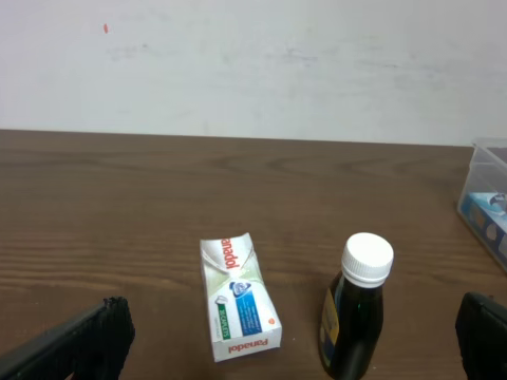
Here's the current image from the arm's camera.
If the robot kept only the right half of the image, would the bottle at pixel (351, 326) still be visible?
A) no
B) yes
B) yes
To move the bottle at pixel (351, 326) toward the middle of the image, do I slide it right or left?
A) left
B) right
A) left
